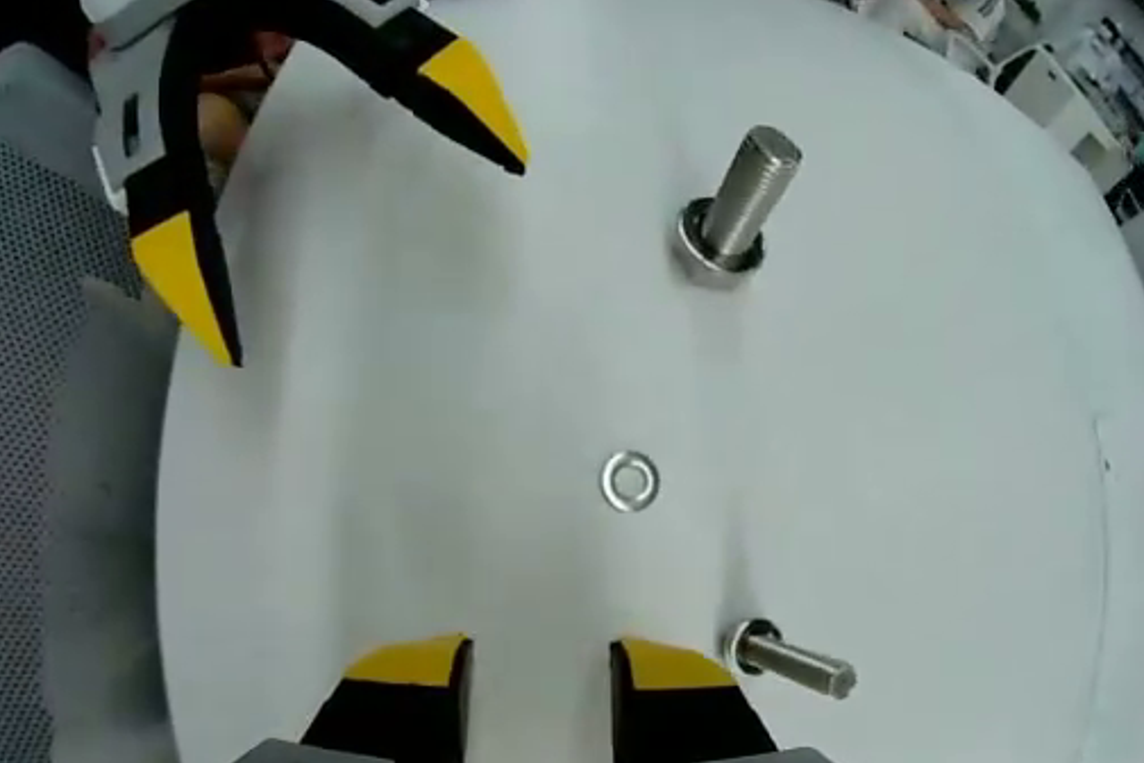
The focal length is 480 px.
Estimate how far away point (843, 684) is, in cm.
7.9
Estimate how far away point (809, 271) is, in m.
0.171
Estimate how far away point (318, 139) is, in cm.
19.3
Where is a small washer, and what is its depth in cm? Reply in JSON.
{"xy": [627, 466], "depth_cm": 15.4}
